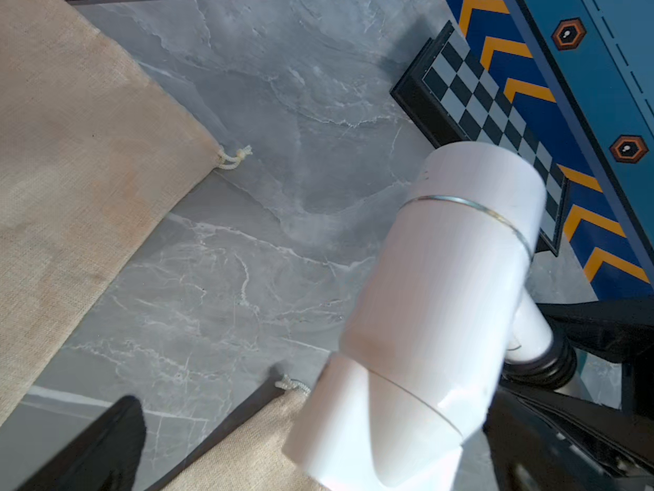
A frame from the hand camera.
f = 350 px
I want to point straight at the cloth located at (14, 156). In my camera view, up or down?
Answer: Up.
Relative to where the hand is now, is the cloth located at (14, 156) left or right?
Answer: Left.
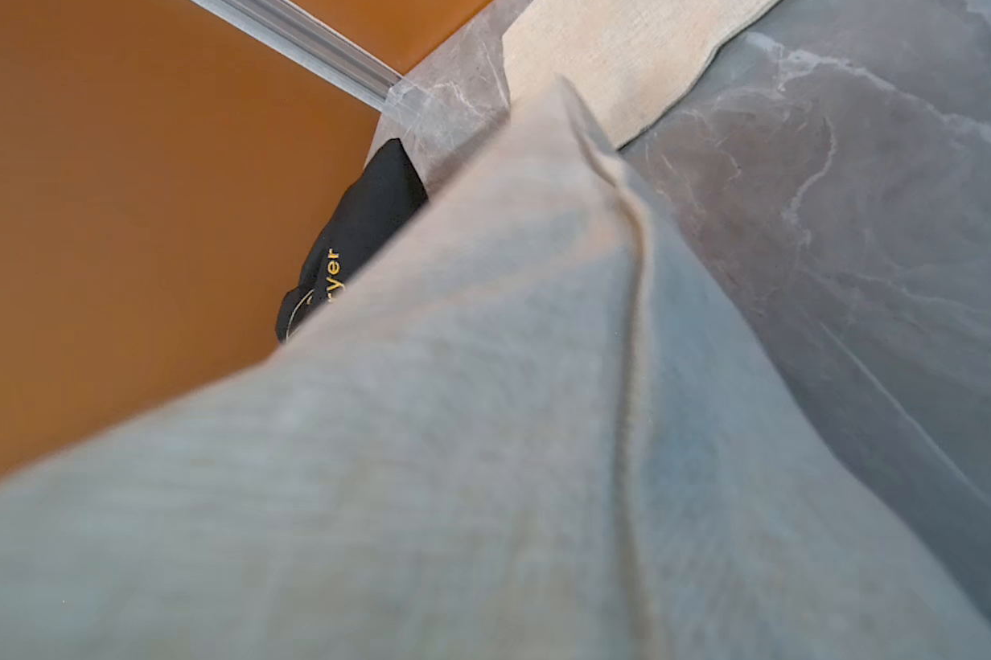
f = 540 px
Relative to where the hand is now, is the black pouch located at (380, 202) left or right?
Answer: Left.
